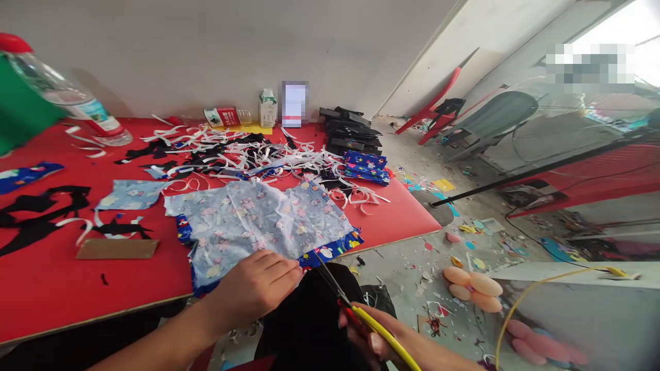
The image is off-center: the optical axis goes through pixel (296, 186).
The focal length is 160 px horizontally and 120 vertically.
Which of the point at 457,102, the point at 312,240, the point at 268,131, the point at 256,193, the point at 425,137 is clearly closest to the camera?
the point at 312,240

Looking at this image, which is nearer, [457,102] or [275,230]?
[275,230]

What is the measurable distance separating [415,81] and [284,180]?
2.680 m

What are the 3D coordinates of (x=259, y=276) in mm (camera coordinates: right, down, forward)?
(-47, 154, 207)

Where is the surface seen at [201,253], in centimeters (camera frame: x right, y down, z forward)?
(-15.4, 14.7, 26.4)

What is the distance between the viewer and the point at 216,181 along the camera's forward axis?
1.220ft

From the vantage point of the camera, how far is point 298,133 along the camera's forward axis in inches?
22.41

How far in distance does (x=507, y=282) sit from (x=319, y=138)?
176.0 centimetres

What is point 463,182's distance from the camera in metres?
1.810

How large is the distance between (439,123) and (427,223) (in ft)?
7.600

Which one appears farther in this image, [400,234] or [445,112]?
[445,112]

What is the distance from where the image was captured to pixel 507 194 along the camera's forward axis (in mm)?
1921

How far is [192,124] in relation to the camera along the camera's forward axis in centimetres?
47.6

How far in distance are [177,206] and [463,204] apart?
2.338 metres

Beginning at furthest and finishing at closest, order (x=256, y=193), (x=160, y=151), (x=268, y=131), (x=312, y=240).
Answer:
1. (x=268, y=131)
2. (x=160, y=151)
3. (x=256, y=193)
4. (x=312, y=240)

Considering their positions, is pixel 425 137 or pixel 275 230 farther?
pixel 425 137

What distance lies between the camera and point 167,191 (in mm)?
336

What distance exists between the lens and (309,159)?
0.466 m

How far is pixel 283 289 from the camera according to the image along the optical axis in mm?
201

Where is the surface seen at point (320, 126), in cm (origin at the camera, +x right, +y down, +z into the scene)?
(9.7, -30.1, 61.3)

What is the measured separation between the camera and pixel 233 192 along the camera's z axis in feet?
1.102

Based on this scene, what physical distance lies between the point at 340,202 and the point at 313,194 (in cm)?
7.0

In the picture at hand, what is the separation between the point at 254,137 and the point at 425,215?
1.817ft
